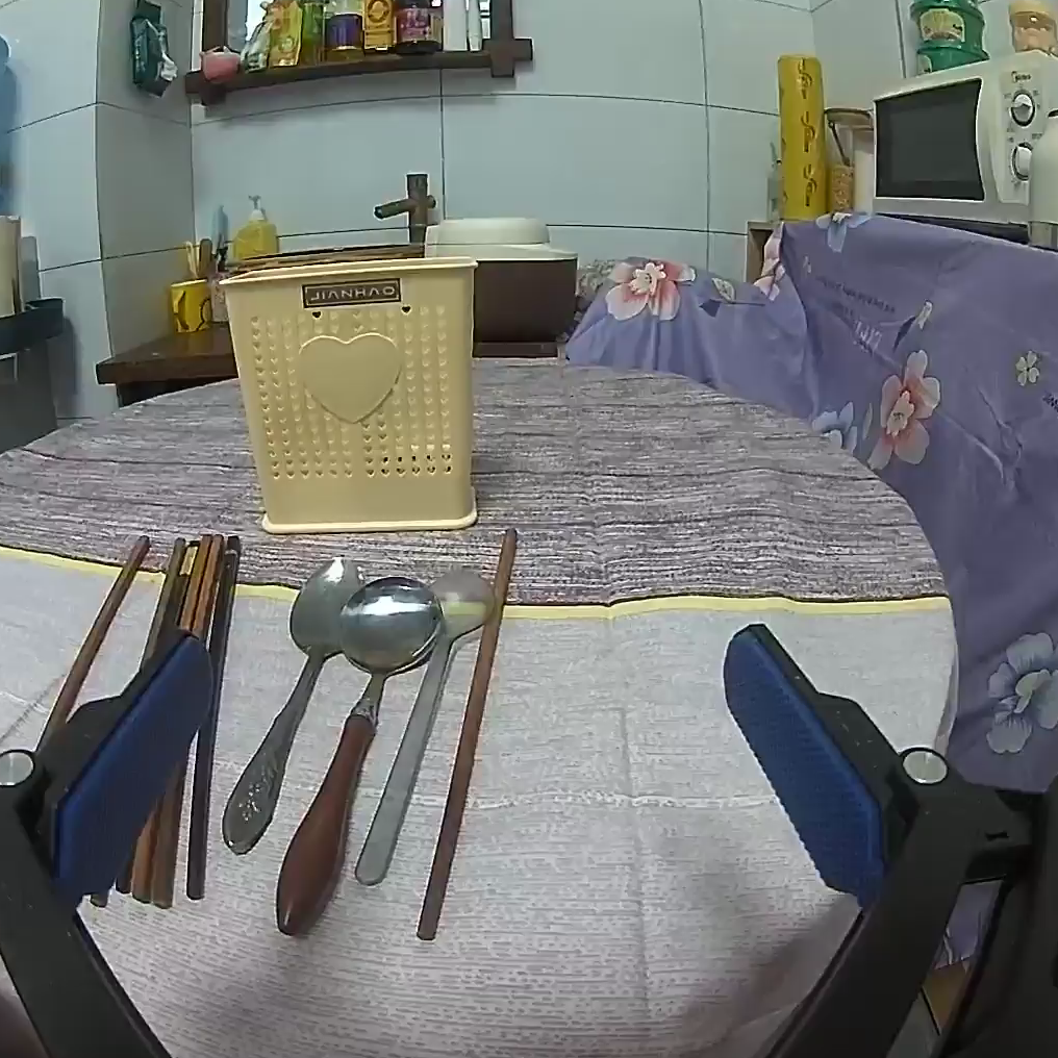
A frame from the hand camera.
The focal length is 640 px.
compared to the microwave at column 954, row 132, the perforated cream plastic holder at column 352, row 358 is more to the left in this shot.
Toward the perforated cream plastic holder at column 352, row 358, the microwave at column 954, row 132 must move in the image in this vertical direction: down.
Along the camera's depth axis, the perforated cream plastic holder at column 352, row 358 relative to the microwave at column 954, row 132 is closer.
